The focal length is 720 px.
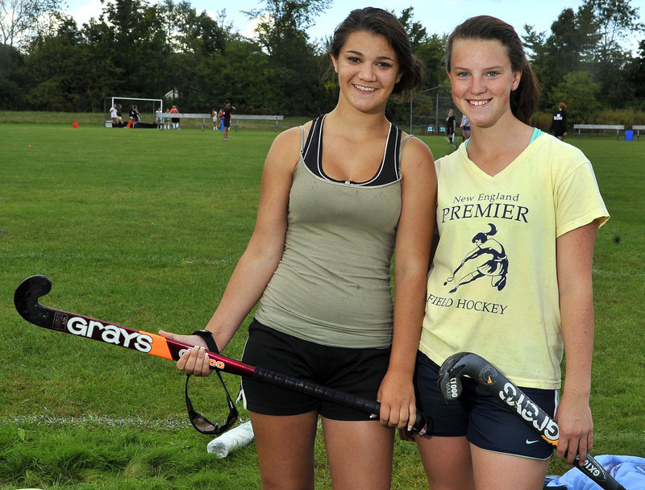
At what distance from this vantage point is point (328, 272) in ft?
7.91

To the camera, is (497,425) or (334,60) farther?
(334,60)

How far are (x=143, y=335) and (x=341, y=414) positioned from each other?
0.73m

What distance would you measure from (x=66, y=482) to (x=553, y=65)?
6292 centimetres

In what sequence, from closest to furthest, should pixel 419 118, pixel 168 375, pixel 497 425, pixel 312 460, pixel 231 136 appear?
1. pixel 497 425
2. pixel 312 460
3. pixel 168 375
4. pixel 231 136
5. pixel 419 118

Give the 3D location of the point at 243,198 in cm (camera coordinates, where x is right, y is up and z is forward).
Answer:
(-141, 83, 1284)

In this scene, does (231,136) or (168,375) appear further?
(231,136)

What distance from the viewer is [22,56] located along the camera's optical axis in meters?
63.2

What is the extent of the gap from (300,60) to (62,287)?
62279mm

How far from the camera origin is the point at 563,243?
7.09ft

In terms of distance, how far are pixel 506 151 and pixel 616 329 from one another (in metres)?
4.30

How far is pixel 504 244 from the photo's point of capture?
2184 millimetres

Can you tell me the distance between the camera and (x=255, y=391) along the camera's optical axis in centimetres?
245

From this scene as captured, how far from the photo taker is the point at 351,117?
249 cm

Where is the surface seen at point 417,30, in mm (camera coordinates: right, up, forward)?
(9114, 20672, 69375)

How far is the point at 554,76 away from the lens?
2296 inches

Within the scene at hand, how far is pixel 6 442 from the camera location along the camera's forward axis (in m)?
3.73

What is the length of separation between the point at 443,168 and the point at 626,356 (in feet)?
12.1

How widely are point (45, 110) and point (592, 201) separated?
62.0m

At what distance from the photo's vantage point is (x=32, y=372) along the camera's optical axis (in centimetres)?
473

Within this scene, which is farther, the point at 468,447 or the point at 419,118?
the point at 419,118

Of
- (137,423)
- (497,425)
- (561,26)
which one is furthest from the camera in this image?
(561,26)

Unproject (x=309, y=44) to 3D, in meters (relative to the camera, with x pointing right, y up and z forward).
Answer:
(-1.25, 18.82, 67.75)
